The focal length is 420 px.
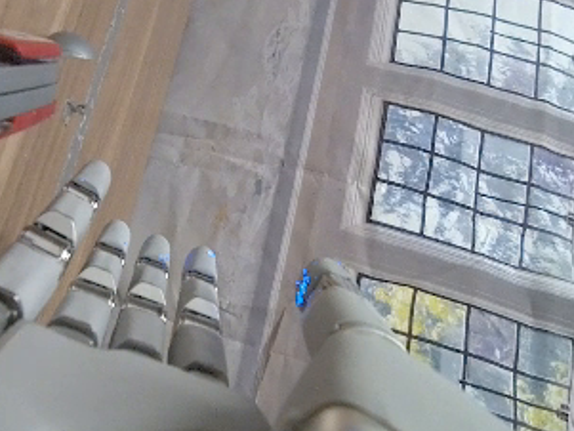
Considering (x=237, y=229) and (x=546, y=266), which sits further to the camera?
(x=546, y=266)

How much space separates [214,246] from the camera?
1.762 feet

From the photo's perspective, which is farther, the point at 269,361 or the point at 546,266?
the point at 546,266

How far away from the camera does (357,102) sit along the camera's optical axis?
0.645m

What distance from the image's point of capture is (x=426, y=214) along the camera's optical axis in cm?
61.2

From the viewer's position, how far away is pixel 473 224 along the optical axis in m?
0.626

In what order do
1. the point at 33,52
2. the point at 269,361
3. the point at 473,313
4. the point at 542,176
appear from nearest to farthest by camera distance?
the point at 33,52
the point at 269,361
the point at 473,313
the point at 542,176

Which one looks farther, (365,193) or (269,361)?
(365,193)

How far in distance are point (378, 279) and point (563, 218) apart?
0.862 ft

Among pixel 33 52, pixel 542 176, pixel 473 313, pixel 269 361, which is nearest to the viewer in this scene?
pixel 33 52

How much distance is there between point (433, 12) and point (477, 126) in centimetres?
17.6

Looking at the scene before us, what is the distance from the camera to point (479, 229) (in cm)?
62.6

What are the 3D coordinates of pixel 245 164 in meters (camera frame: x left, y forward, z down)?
(0.059, 0.583, -0.062)

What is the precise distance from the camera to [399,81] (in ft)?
2.199

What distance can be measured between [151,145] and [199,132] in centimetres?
6.9

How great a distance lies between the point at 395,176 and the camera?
0.619m

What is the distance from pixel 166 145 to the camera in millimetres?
571

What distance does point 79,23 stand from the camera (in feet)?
0.799

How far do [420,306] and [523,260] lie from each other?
0.492 ft

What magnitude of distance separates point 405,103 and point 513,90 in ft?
0.516

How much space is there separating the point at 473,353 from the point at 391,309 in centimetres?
10.3

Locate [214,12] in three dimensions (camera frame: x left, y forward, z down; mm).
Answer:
(114, 660, -284)

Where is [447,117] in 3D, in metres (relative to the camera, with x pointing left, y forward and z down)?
(-0.202, 0.668, -0.119)
